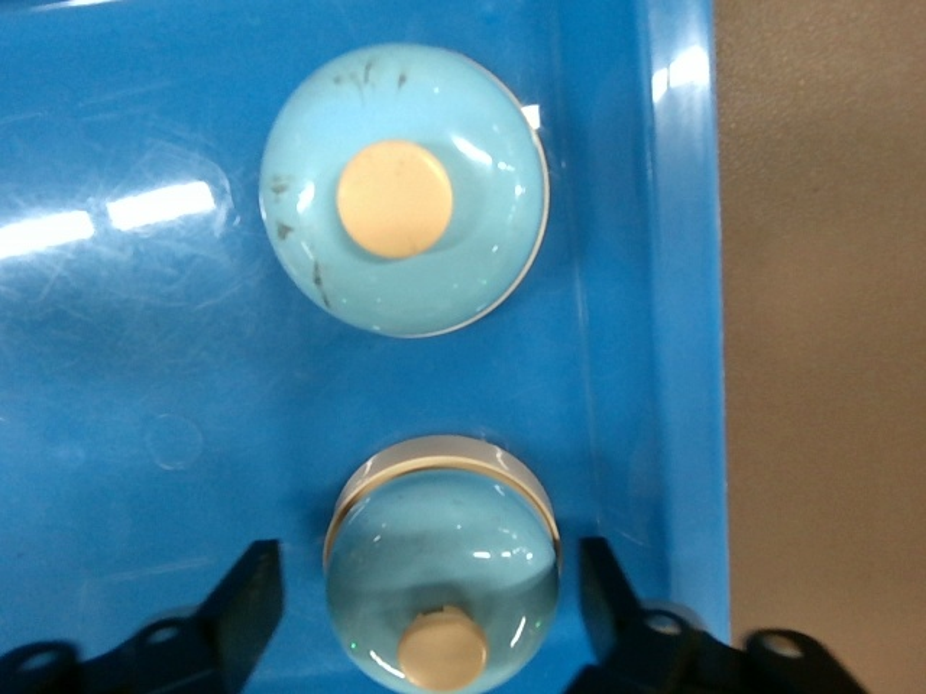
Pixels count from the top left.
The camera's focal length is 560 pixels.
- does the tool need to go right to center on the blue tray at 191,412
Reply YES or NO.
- NO
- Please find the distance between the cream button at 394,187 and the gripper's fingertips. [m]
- Around 0.11 metres, I'd say.
